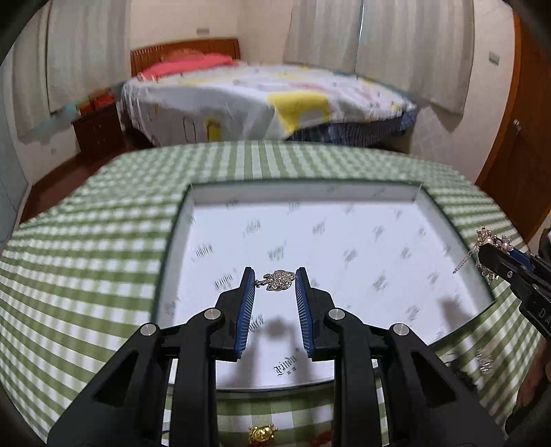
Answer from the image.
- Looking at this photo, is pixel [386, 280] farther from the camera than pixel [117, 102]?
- No
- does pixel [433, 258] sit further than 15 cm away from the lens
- Yes
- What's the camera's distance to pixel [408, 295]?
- 17.5 cm
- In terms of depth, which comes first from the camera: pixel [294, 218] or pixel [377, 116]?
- Pixel [294, 218]
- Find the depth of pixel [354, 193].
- 26.8 cm
